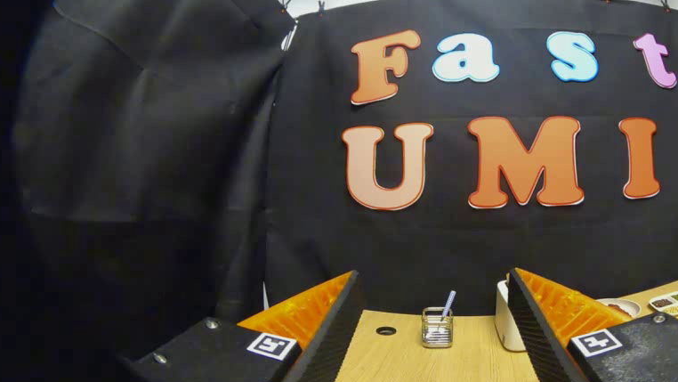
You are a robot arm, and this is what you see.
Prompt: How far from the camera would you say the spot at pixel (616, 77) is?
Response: 56.9cm

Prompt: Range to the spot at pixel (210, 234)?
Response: 88.9cm

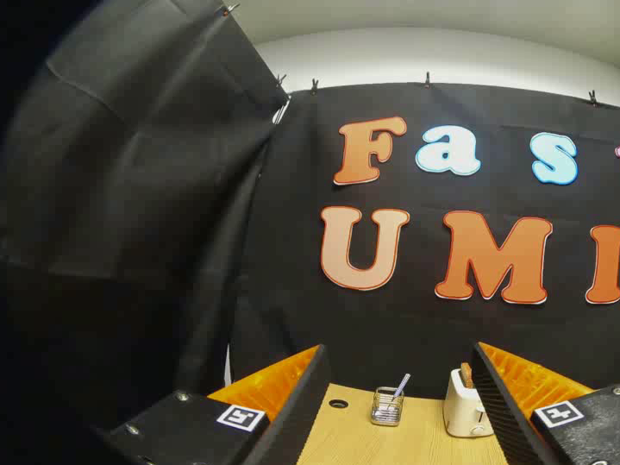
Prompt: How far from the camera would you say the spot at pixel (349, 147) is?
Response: 104.6cm

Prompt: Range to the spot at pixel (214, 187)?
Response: 98.6cm

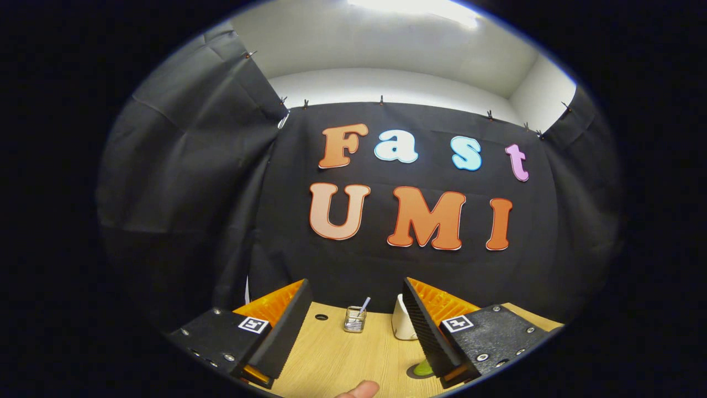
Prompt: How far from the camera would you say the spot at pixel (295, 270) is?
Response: 80.4cm

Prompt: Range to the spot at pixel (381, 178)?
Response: 85.4cm

